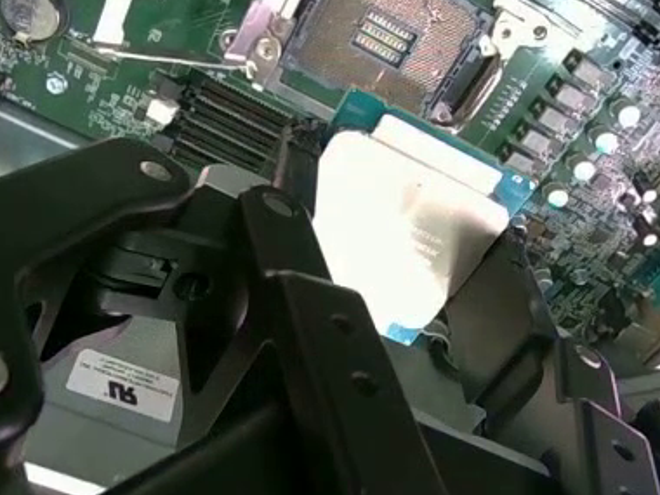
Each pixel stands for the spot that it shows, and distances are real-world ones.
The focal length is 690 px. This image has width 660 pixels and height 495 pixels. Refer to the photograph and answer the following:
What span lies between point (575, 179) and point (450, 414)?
0.346 ft

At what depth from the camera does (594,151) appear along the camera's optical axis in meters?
0.266

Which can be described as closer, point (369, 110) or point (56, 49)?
point (369, 110)

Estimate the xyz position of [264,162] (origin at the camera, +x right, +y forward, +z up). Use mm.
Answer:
(-26, 274, 34)

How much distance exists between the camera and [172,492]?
0.212 ft

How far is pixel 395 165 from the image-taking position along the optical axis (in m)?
0.140

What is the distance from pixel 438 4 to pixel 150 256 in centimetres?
17.0

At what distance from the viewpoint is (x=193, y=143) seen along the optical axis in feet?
0.885

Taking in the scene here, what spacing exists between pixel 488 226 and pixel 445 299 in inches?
0.86

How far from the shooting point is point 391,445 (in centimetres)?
7.1

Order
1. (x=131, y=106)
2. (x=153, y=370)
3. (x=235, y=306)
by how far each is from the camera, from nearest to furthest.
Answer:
(x=235, y=306) → (x=153, y=370) → (x=131, y=106)

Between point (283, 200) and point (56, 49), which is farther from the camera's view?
point (56, 49)

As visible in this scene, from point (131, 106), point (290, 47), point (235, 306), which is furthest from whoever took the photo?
point (131, 106)

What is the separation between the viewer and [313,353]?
3.14 inches

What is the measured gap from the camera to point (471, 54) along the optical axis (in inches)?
9.66

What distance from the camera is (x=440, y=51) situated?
245 millimetres

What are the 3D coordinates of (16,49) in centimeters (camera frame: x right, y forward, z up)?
(-11.5, 25.5, 7.3)

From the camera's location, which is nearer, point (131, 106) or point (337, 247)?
point (337, 247)

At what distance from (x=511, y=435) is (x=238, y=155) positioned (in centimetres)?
18.5

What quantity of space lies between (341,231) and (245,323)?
2.25 inches

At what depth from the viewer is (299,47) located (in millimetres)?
245

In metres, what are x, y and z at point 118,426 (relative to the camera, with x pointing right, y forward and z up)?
(-0.057, 0.186, -0.048)

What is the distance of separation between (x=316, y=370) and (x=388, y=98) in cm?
19.3
